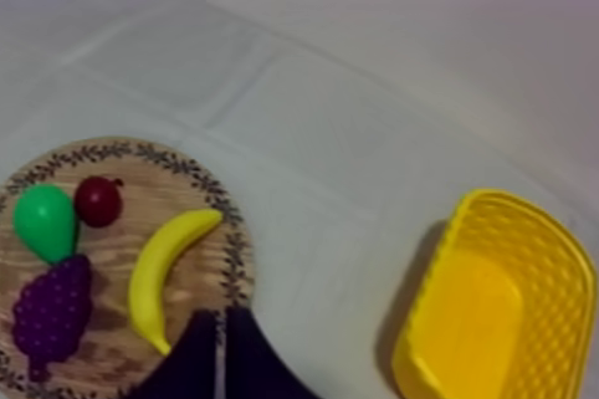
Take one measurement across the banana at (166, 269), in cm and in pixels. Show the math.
Actual size ≈ 12.5 cm
Edges: (141, 335), (190, 211)
Size in pixels = √((190 - 141)² + (335 - 211)²) = 133 px
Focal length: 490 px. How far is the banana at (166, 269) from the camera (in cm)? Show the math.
Distance = focal length · actual size / size in pixels = 490 · 12.5 / 133 = 46.1 cm
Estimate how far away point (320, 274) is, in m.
0.477
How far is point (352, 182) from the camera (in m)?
0.525
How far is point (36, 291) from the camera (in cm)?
40.1
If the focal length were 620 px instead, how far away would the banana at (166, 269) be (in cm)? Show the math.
Distance = focal length · actual size / size in pixels = 620 · 12.5 / 133 = 58.3 cm
